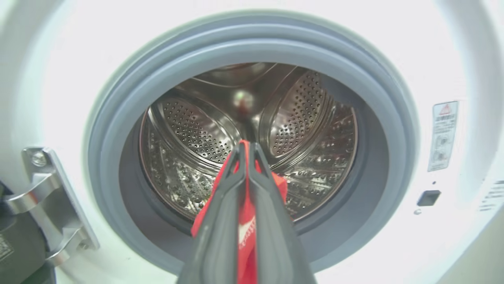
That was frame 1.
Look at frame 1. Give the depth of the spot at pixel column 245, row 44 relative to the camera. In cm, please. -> 13.7
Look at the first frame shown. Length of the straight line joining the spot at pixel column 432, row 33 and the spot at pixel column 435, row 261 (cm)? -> 29.9
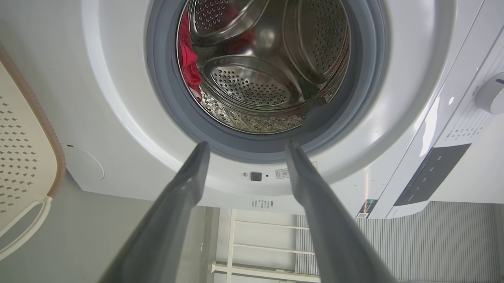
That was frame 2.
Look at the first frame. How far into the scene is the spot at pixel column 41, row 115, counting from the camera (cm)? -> 15.5
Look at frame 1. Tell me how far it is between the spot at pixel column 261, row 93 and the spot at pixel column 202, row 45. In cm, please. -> 41.5
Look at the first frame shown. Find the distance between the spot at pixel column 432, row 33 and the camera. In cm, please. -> 13.9
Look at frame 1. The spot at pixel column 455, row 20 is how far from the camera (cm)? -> 13.2
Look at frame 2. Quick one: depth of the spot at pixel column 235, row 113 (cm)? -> 70.0
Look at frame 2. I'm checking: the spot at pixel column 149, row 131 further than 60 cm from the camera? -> No
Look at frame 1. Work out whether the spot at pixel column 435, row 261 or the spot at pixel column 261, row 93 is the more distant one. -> spot at pixel column 261, row 93
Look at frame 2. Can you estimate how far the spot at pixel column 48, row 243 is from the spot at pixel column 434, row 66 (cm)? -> 81.6
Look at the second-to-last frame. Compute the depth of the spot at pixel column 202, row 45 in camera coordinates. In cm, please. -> 13.7
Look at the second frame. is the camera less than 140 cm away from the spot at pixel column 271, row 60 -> Yes
